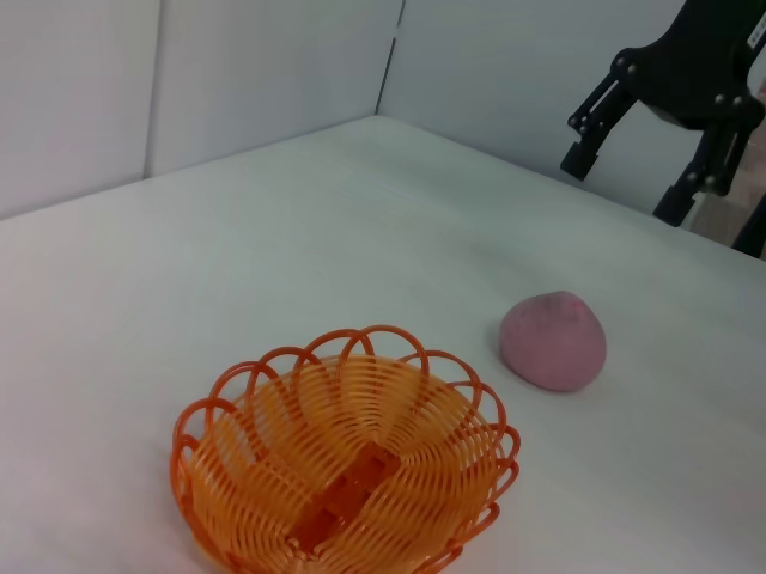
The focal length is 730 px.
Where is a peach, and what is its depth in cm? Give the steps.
Pixel: (552, 342)
Edges: (499, 341), (606, 341)
Apparent size = 606 − 499 = 107 px
Real size ≈ 6.2 cm
Distance = focal length × real size ÷ apparent size = 730 × 6.2 ÷ 107 = 42.3 cm
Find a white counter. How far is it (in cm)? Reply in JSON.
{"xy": [241, 240], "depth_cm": 50.7}
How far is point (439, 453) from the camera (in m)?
0.34
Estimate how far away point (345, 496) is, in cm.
31.2
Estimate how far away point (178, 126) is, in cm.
55.8
